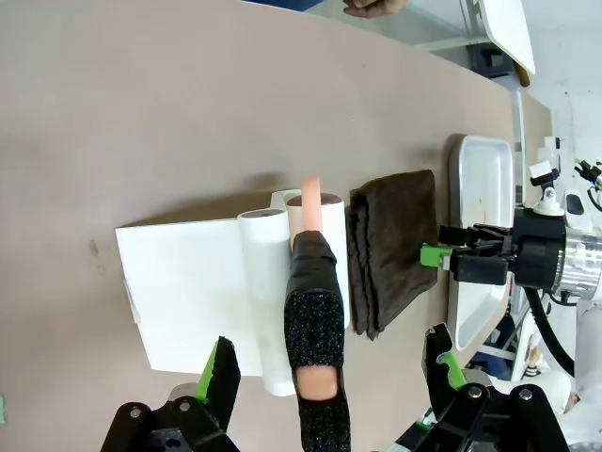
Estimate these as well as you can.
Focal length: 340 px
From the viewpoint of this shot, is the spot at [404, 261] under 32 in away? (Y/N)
Y
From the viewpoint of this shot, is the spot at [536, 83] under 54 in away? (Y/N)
N
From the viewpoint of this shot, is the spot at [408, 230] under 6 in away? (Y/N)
N
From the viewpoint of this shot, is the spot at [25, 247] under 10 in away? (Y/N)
Y
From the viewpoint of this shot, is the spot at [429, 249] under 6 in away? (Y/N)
N
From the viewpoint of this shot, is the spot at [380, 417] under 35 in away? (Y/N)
Y
